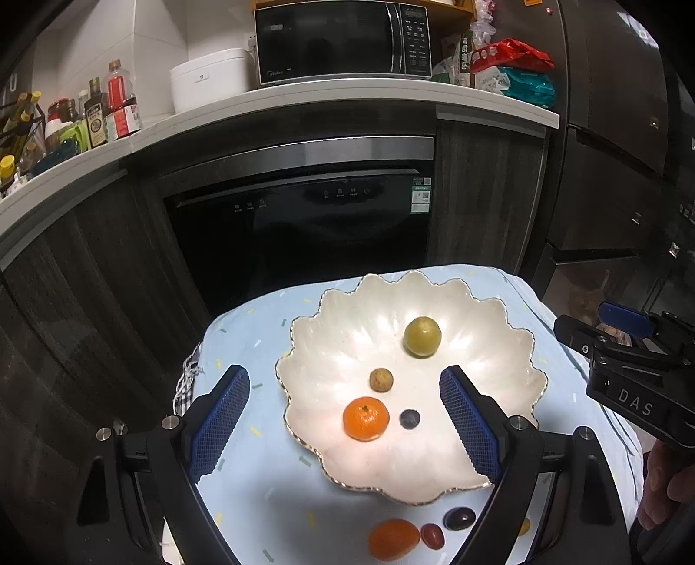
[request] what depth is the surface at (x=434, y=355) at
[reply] Estimated at 31.9 centimeters.
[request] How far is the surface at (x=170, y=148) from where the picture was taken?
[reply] It's roughly 38.7 centimeters from the lens.
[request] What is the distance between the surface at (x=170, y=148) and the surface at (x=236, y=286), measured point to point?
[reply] approx 36.9 centimeters
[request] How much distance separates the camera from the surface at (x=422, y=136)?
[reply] Estimated at 44.3 centimeters.
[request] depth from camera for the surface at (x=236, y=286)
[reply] Close to 63.0 centimeters.
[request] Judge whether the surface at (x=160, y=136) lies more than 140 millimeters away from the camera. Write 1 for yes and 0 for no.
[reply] 1
